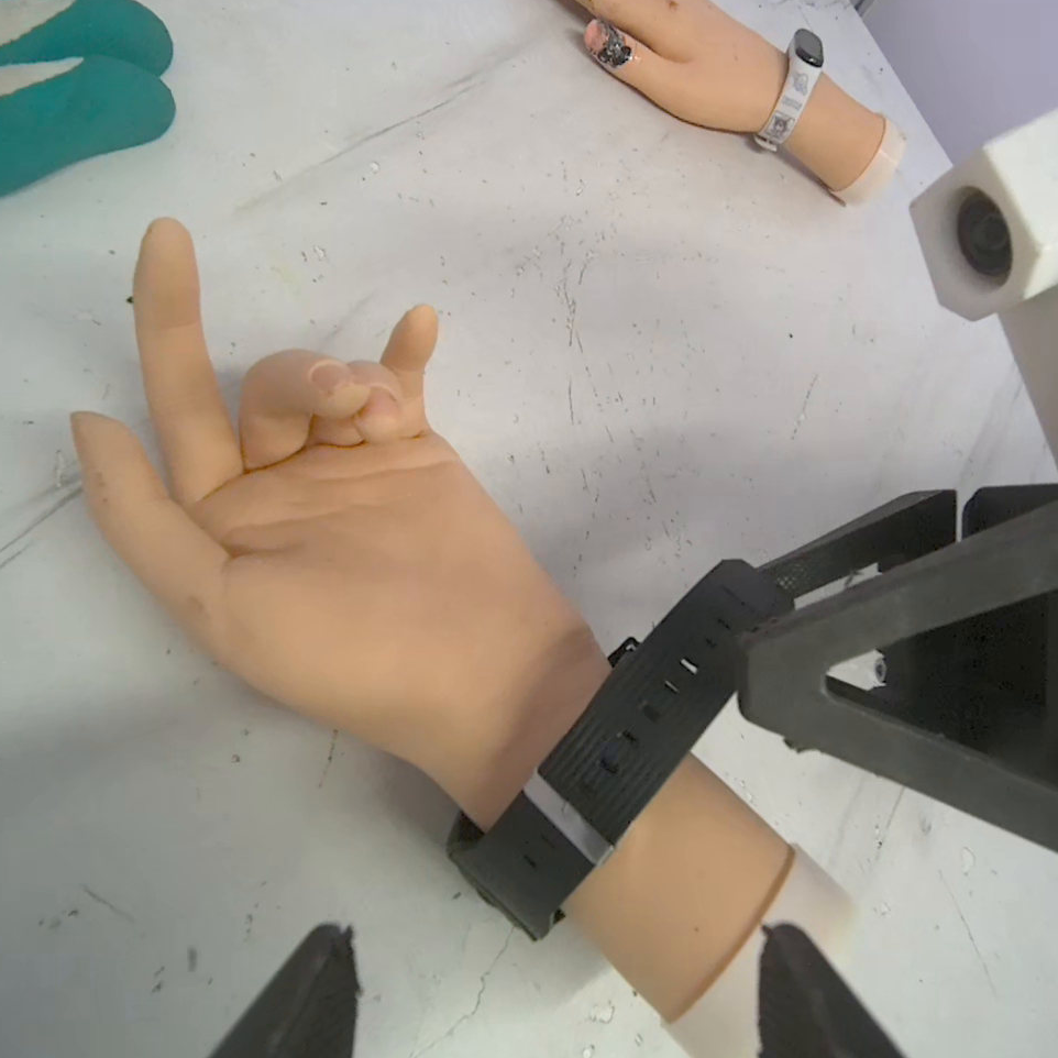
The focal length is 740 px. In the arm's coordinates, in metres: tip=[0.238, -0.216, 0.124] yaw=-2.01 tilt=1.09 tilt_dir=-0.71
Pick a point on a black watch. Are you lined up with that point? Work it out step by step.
Black watch: pixel (624, 746)
Going straight down, the gripper lands at: (359, 1001)
Error right in the image ~ 0.035 m
Error up in the image ~ 0.044 m
Image right, in the arm's axes = (cos(yaw), sin(yaw)) = (cos(-2.01), sin(-2.01)) = (-0.425, -0.905)
Image up, in the arm's axes = (-sin(yaw), cos(yaw)) = (0.905, -0.425)
Move = error right * image right + error up * image up = 0.035 * (-0.425, -0.905) + 0.044 * (0.905, -0.425) = (0.025, -0.050) m
Target = tip + move = (0.238, -0.216) + (0.025, -0.050) = (0.263, -0.266) m
Length of the move = sqrt(0.025**2 + (-0.050)**2) = 0.056 m
Lined up (within 0.02 m)? 0.056 >= 0.02, so no
